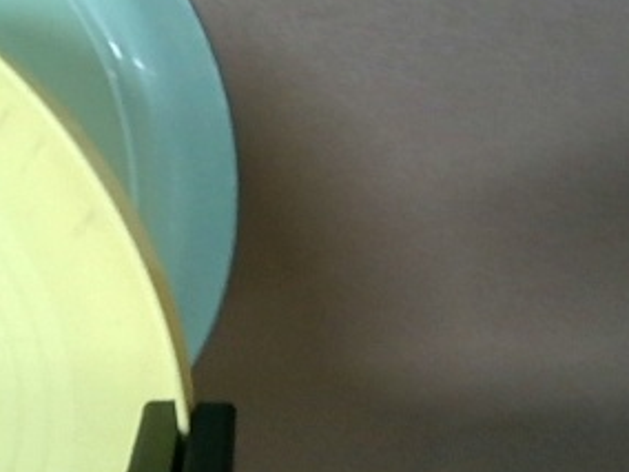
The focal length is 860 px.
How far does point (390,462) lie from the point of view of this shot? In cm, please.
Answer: 21.5
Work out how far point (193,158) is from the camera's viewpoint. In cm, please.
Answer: 20.3
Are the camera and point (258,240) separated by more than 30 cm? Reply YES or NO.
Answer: NO
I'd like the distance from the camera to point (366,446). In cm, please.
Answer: 21.6
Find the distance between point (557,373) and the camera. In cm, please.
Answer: 19.7
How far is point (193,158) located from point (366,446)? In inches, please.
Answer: 3.2
